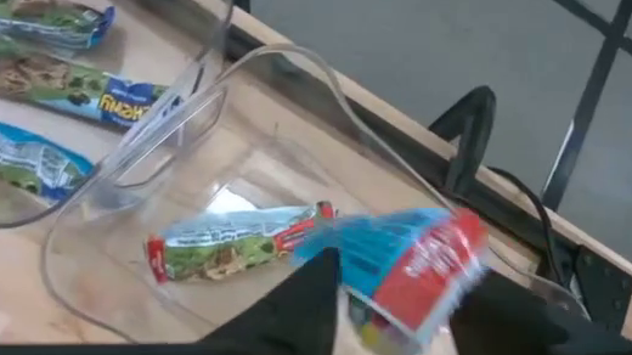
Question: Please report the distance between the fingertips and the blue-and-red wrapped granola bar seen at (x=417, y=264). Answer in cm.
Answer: Around 2.0 centimetres

